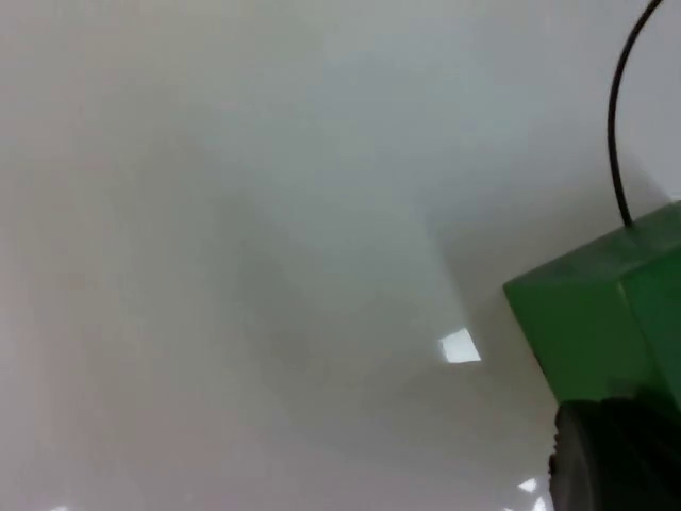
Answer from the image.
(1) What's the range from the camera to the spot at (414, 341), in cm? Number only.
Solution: 15.4
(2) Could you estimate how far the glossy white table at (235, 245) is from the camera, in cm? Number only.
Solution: 15.1
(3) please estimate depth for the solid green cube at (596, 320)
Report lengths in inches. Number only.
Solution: 4.6
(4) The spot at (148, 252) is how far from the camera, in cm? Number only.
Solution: 14.8
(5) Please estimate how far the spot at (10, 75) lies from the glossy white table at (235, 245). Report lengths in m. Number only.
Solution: 0.063
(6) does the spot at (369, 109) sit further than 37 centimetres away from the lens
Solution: No
